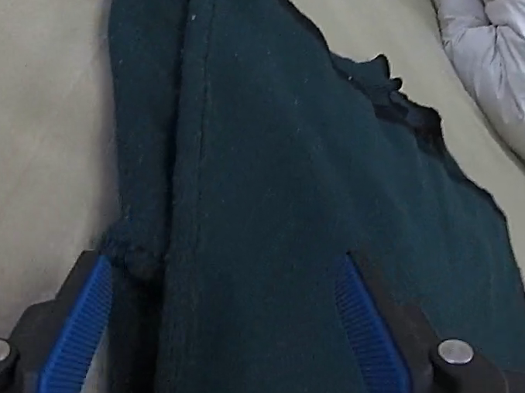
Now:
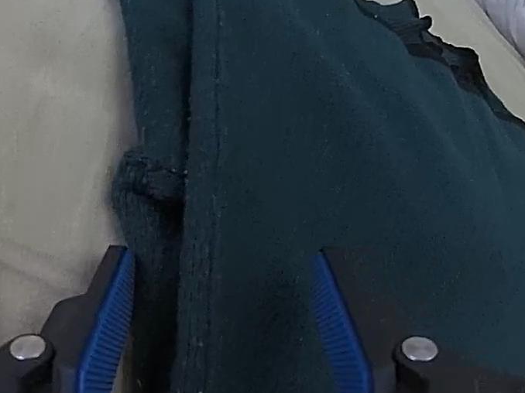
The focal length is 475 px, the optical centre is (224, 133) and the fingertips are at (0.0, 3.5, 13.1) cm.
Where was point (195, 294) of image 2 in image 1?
[171, 377]
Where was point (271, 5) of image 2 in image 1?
[255, 72]
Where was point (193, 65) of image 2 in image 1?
[178, 139]
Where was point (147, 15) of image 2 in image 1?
[136, 76]
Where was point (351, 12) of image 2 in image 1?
[328, 77]
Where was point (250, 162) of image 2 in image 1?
[224, 242]
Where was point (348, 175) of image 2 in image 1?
[309, 251]
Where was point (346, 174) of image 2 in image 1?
[308, 250]
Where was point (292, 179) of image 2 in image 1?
[259, 258]
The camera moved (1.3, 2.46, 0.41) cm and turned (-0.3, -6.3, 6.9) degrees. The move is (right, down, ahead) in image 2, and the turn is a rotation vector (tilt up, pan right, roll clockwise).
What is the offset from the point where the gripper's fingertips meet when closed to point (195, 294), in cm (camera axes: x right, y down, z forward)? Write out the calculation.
Match in image 1: (171, 377)
Lens distortion: too large to triangulate
Depth ≈ 11.8 cm
Right of the camera ≈ -0.8 cm
Down from the camera ≈ 4.2 cm
From the fingertips = (right, down, depth) - fingertips = (-0.8, 4.2, 11.8) - (0.0, 3.5, 13.1) = (-0.8, 0.7, -1.3) cm
Between the fingers? yes
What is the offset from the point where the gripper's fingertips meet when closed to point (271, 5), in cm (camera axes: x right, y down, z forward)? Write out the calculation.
Match in image 1: (255, 72)
Lens distortion: small
Without the rotation = (255, 72) rotated by (0.3, 6.3, -6.9) degrees = (300, 62)
Disparity in y = 62 - 5 = 57 px
Pixels from centre = 62 - 133 = -71 px
Depth = (focal length × move down - pixels from centre × move ahead) / disparity = (475 × 2.46 - (-71) × 0.41) / 57 = (1168.5 - (-29.11)) / 57 = 1197.61 / 57 = 21.0 cm
Right of the camera = (x - centre x) × depth / focal length = (271 - 224) × 21.0 / 475 = 2.1 cm
Down from the camera = (y - centre y) × depth / focal length = (5 - 133) × 21.0 / 475 = -5.7 cm
From the fingertips = (right, down, depth) - fingertips = (2.1, -5.7, 21.0) - (0.0, 3.5, 13.1) = (2.1, -9.2, 7.9) cm
Between the fingers? no
